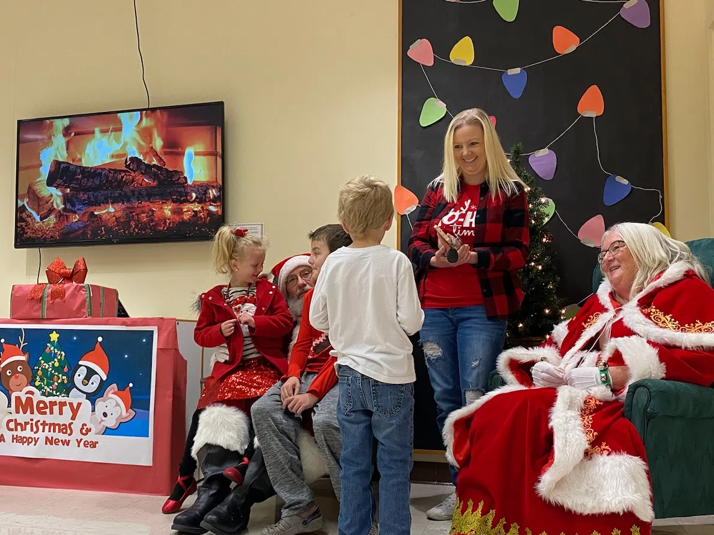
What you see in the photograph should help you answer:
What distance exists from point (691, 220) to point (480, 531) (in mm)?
2085

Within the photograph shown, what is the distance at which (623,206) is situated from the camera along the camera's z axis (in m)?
3.42

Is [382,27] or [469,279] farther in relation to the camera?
[382,27]

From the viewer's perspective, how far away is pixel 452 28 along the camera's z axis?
369 centimetres

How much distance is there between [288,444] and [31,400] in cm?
143

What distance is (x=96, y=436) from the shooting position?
3.12 m

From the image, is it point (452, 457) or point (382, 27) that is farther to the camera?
point (382, 27)

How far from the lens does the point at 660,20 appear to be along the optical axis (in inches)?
137

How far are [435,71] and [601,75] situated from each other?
79cm

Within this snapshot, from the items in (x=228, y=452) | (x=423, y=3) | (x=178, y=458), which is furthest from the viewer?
(x=423, y=3)

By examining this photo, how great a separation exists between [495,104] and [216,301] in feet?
5.61

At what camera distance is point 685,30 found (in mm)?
3456

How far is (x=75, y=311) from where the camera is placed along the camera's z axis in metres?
3.30

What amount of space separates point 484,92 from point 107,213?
212 cm

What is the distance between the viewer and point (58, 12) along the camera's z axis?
4239 mm

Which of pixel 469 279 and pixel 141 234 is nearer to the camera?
pixel 469 279

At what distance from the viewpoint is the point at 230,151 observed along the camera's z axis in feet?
12.9

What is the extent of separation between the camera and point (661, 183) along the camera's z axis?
3402 millimetres

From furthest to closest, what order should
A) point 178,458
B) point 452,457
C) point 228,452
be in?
point 178,458
point 228,452
point 452,457

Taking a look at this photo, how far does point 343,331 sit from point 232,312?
939 millimetres

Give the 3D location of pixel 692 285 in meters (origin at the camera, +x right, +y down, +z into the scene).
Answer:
(0.98, 0.05, 2.15)

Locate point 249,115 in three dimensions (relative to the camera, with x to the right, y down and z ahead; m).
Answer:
(-0.59, -0.83, 3.93)

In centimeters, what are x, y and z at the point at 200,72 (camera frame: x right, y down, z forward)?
(-87, -109, 402)
